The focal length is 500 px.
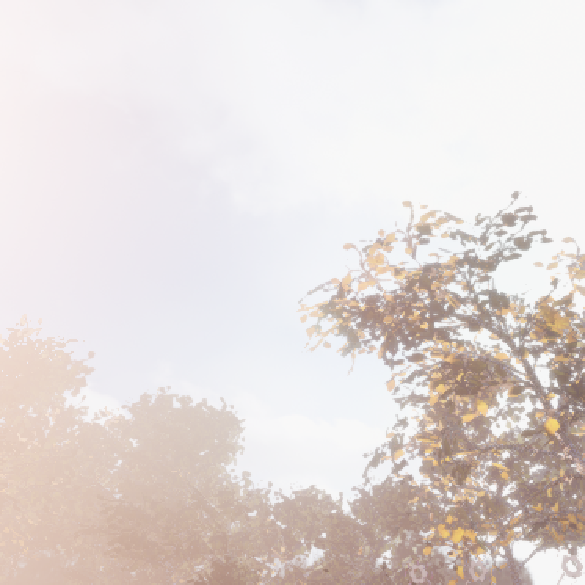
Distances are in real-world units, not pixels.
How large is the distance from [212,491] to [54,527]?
22912 mm

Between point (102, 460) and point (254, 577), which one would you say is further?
point (102, 460)

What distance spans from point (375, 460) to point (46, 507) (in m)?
46.3

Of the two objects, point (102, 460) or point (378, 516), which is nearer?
point (378, 516)

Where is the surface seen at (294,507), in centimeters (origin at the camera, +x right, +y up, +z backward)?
(57, -2747, -6768)

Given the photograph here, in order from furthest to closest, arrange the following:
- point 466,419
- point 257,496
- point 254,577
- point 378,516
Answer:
point 257,496 → point 378,516 → point 254,577 → point 466,419

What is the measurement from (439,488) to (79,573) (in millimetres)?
50493

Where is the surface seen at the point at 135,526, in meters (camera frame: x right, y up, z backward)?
(-16.41, -24.58, -57.00)

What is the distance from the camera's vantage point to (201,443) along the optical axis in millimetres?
60273

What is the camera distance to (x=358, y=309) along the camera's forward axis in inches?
1302

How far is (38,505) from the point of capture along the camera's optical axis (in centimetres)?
6383

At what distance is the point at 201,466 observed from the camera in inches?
2391

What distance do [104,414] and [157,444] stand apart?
21289 millimetres

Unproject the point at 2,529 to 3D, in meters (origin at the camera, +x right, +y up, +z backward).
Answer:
(-37.20, -30.21, -70.38)

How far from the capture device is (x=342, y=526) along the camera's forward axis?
59958mm

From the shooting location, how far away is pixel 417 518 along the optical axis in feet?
171

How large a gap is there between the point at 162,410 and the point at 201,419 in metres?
21.9

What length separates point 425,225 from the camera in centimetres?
2942

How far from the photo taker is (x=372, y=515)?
183 ft

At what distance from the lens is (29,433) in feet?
267

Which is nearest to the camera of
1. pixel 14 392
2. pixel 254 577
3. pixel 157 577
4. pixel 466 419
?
pixel 466 419

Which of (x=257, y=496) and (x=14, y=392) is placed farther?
(x=14, y=392)

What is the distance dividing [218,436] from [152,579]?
27670 millimetres
